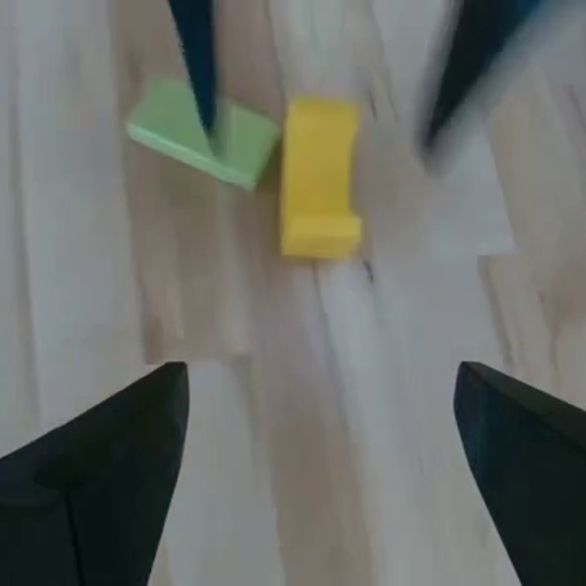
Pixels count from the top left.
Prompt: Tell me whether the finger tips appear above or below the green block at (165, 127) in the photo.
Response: below

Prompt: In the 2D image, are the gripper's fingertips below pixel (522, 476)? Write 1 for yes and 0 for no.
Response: 0

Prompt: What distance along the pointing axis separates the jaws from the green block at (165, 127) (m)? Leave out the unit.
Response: 0.141

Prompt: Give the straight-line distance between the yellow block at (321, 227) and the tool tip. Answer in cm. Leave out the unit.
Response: 10.9

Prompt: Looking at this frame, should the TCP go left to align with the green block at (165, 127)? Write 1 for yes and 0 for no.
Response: 1

